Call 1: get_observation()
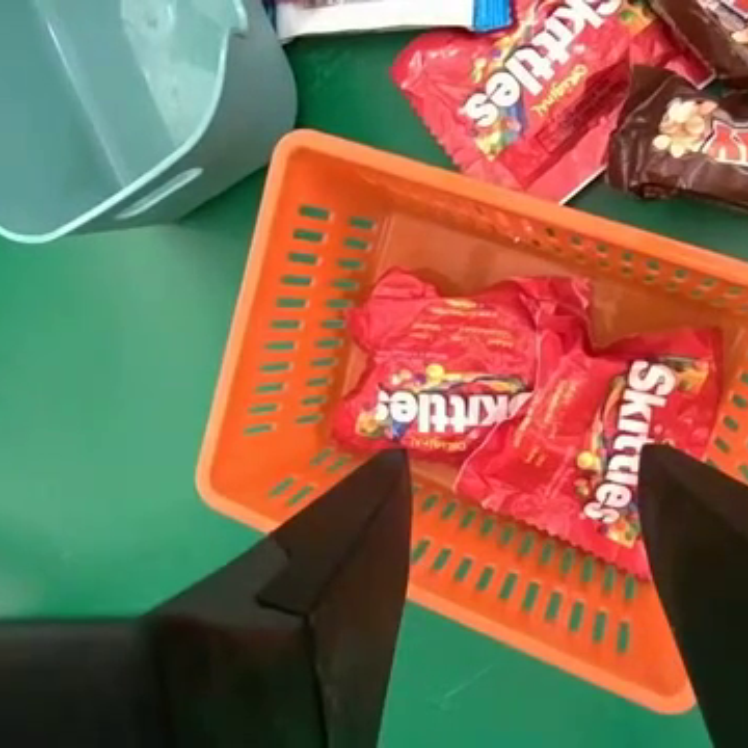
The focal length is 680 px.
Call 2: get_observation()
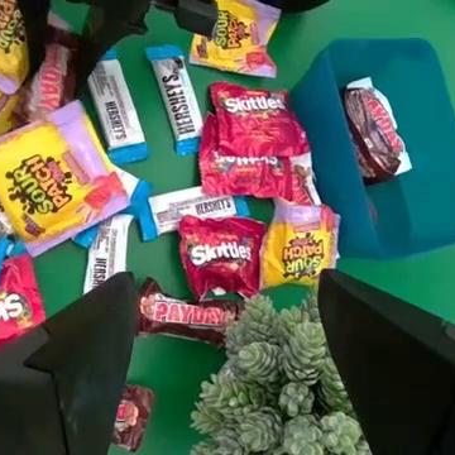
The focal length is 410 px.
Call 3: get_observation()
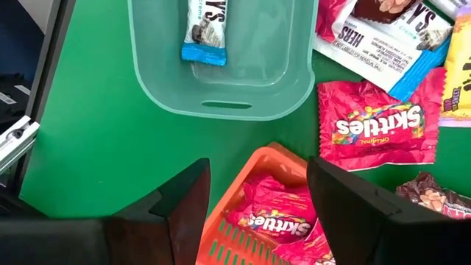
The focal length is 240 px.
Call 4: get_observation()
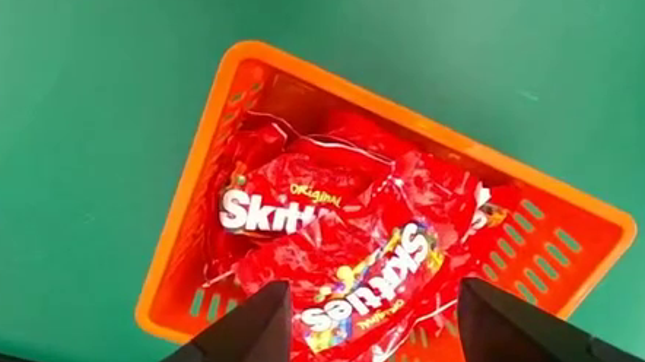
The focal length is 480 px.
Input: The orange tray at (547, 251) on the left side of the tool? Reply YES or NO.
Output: NO
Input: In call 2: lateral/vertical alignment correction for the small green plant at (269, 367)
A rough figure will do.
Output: Right by 1 inch, down by 4 inches
